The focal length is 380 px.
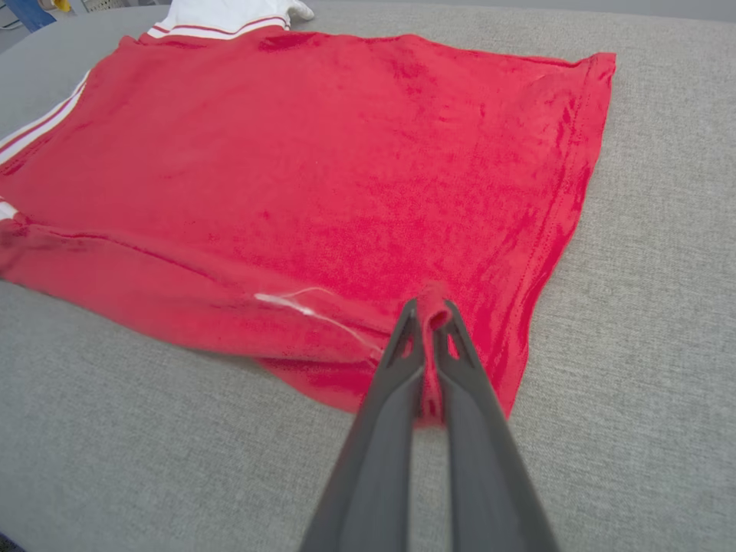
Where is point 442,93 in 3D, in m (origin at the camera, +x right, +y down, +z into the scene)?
(0.047, -0.115, 0.232)

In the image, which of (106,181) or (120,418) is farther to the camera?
(106,181)

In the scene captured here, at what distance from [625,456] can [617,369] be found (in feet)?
0.11

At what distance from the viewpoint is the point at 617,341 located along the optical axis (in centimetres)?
15.0

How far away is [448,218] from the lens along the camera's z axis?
0.19m

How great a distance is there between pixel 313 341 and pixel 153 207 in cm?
14.9

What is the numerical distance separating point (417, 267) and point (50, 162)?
0.29 meters

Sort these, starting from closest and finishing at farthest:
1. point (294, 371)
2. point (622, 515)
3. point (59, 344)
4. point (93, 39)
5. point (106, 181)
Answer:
point (622, 515), point (294, 371), point (59, 344), point (106, 181), point (93, 39)

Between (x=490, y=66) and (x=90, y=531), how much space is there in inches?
13.05

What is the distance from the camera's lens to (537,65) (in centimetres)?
22.9

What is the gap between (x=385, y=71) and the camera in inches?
10.07

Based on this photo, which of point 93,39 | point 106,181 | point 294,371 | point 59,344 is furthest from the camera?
point 93,39

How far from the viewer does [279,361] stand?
0.18 m

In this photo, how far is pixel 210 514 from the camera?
16.8 cm

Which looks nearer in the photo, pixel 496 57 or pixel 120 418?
pixel 120 418

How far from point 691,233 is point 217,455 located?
24.5 cm

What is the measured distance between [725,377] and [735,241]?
0.07 metres

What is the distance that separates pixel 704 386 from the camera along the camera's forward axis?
0.13 metres

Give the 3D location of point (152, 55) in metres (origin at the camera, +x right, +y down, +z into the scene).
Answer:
(-0.179, -0.184, 0.330)

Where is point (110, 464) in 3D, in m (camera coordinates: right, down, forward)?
(-0.122, 0.090, 0.191)

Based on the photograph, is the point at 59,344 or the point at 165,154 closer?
the point at 59,344

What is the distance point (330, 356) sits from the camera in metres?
0.17

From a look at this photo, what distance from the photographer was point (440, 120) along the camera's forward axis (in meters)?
0.22
